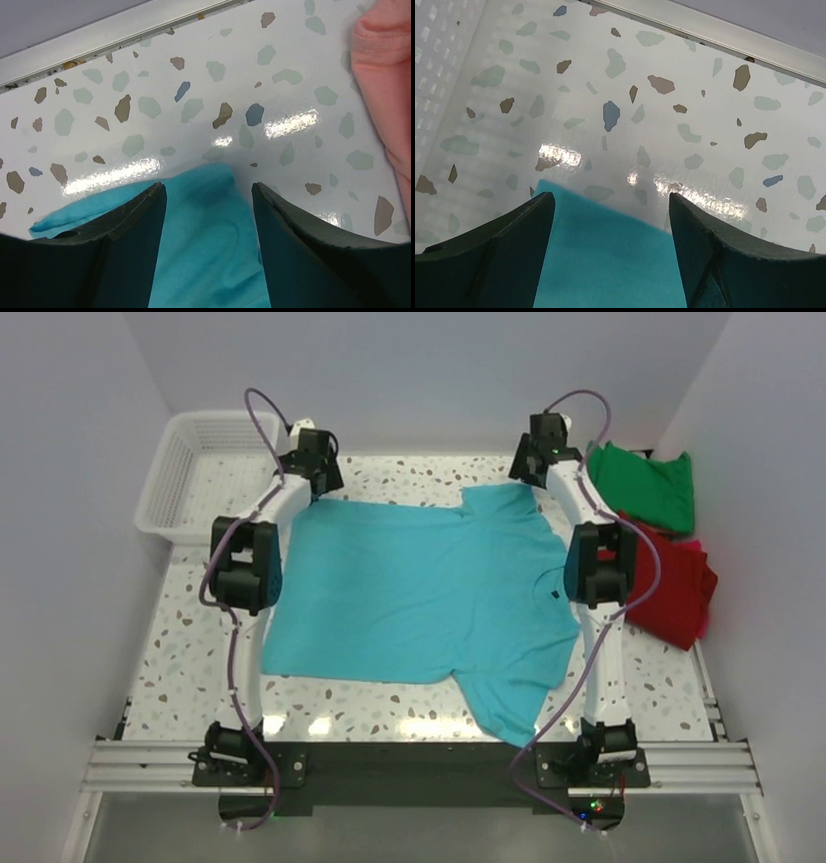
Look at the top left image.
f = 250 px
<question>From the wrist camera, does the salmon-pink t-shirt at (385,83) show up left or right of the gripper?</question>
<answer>right</answer>
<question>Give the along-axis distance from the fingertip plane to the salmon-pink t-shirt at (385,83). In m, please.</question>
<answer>0.054</answer>
